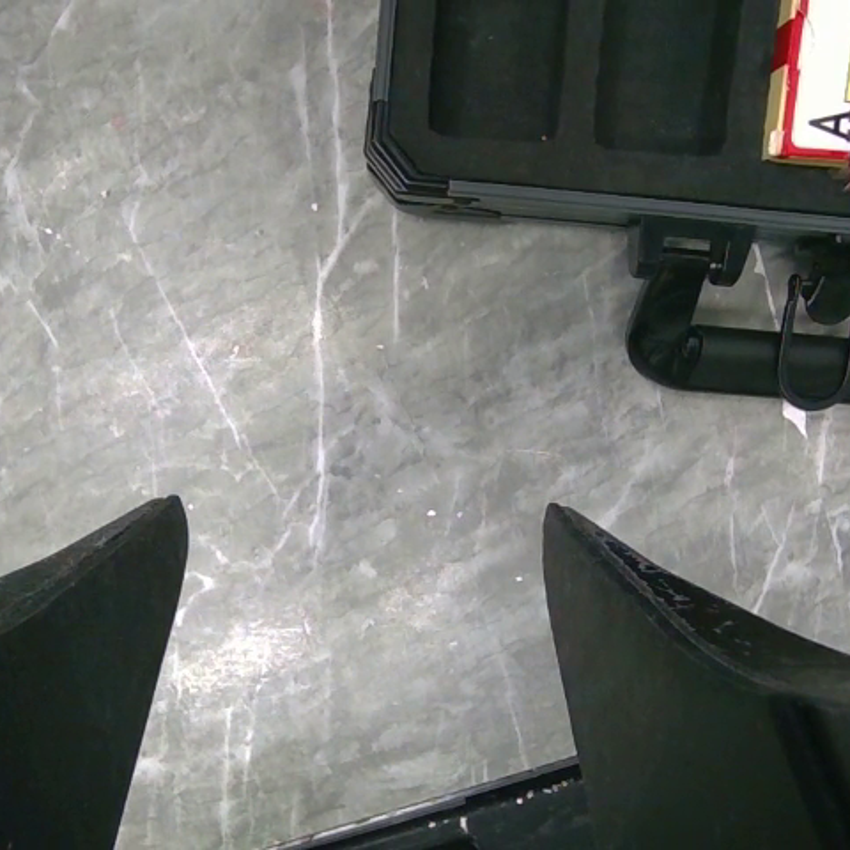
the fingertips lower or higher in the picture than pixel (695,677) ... higher
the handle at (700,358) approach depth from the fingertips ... 0.113 metres
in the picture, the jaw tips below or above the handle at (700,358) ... below
